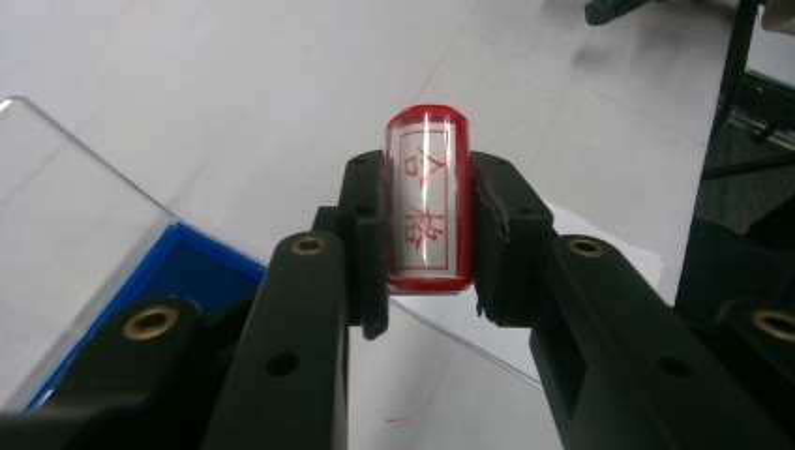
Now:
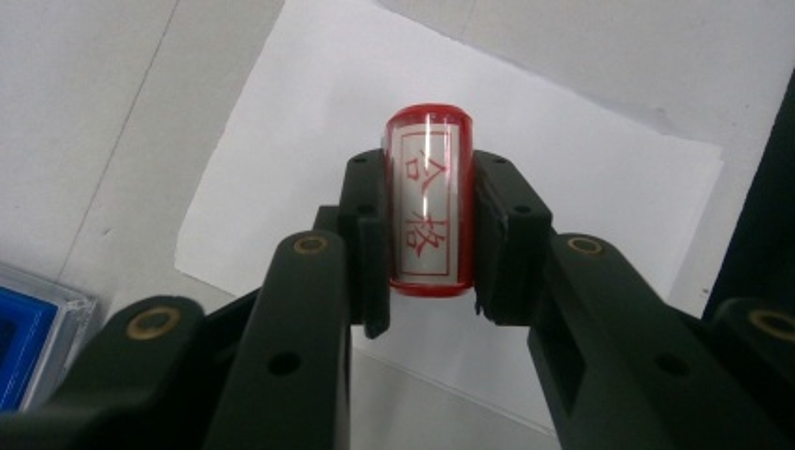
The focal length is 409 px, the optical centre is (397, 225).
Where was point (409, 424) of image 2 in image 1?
[498, 396]
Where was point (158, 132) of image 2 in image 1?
hidden
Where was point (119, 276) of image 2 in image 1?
hidden
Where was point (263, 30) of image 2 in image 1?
hidden
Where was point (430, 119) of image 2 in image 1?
moved
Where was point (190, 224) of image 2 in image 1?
hidden
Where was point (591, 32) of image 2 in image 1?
[589, 193]
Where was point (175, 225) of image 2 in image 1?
hidden
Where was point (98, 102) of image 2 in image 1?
[334, 192]
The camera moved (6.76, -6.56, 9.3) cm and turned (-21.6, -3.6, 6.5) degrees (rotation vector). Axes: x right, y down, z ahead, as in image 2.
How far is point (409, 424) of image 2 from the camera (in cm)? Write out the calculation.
Same point in image 1: (498, 396)
Lens distortion: small
Without the rotation = (498, 396) rotated by (21.6, 3.6, -6.5) degrees = (527, 222)
Shift in y = 222 - 424 = -202 px
Pixels from centre = 222 - 225 = -3 px
Depth = (focal length * move down - pixels from centre * move ahead) / shift = (409 * (-6.56) - (-3) * 9.3) / (-202) = (-2683.04 - (-27.9)) / (-202) = -2655.14 / (-202) = 13.1 cm
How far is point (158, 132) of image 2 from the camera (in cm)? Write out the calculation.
Same point in image 1: hidden, so can't triangulate
Estimated depth ≈ 13.3 cm
